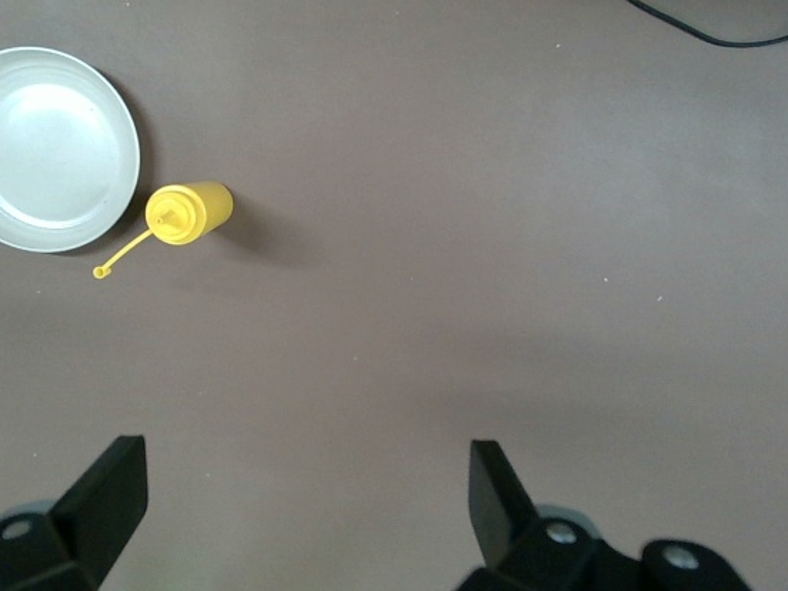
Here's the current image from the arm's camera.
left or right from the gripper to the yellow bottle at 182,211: left
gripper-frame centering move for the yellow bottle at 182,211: 11.5 cm to the left; 5.9 cm up
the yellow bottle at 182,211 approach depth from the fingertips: 26.9 cm
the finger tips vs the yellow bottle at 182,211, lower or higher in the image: lower
